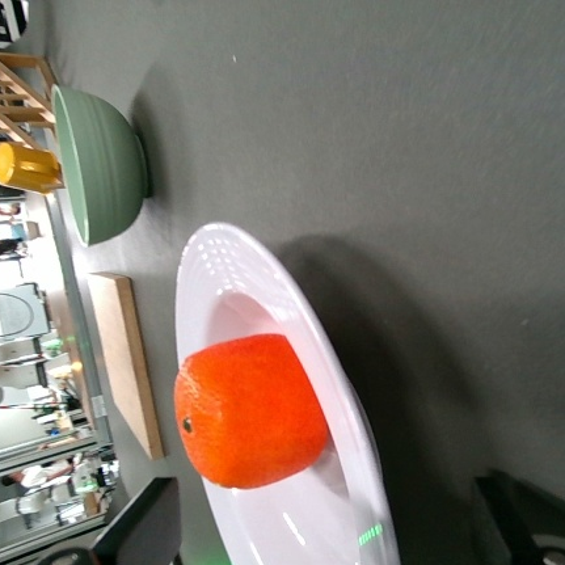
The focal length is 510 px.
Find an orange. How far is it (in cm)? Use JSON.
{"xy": [249, 418], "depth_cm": 19.6}
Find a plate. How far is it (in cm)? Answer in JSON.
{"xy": [308, 538], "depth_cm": 24.9}
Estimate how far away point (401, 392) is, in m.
0.186
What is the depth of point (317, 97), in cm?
19.5
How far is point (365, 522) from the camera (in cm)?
14.6
